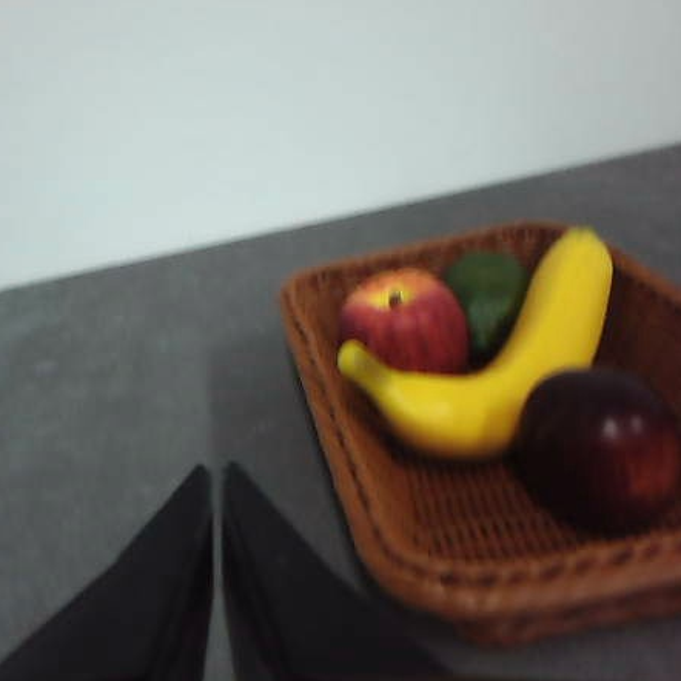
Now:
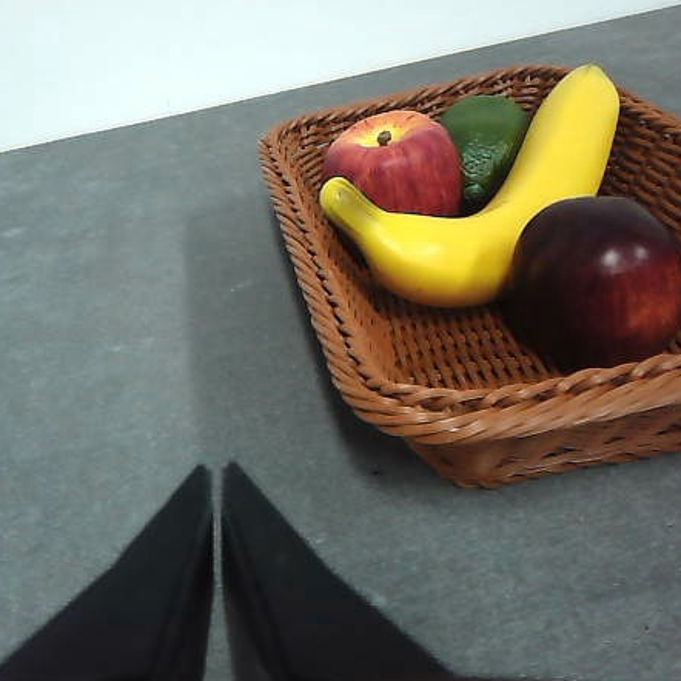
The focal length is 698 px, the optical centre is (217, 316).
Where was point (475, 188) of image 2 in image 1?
[481, 342]
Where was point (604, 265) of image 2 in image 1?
[605, 435]
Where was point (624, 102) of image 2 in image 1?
[618, 266]
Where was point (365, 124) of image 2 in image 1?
[377, 282]
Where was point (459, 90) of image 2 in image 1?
[464, 246]
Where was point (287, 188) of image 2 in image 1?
[305, 338]
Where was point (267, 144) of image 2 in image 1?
[285, 293]
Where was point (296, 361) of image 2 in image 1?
[318, 509]
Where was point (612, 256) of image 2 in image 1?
[611, 427]
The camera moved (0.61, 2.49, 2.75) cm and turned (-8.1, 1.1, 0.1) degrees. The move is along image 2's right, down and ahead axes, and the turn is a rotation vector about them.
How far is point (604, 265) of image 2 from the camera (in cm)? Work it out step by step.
Match in image 1: (605, 435)
Lens distortion: small
With the camera's turn undone = (605, 435) rotated by (8.1, -1.1, -0.1) degrees = (583, 334)
Parallax in y = 334 − 265 = 69 px
Pixels from centre = 334 − 316 = 18 px
Depth = (focal length × move down − pixels from centre × move ahead) / parallax = (698 × 2.49 − 18 × 2.75) / 69 = (1738.02 − 49.5) / 69 = 1688.52 / 69 = 24.5 cm
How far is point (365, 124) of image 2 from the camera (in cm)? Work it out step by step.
Match in image 1: (377, 282)
Lens distortion: small
With the camera's turn undone = (377, 282) rotated by (8.1, -1.1, -0.1) degrees = (365, 182)
Parallax in y = 182 − 124 = 58 px
Pixels from centre = 182 − 316 = -134 px
Depth = (focal length × move down − pixels from centre × move ahead) / parallax = (698 × 2.49 − (-134) × 2.75) / 58 = (1738.02 − (-368.5)) / 58 = 2106.52 / 58 = 36.3 cm
